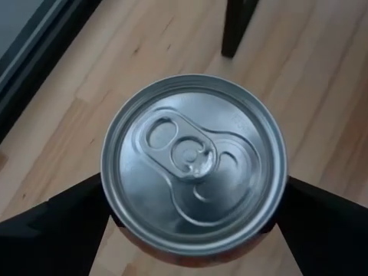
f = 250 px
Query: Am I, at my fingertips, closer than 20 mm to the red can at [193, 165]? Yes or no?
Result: no
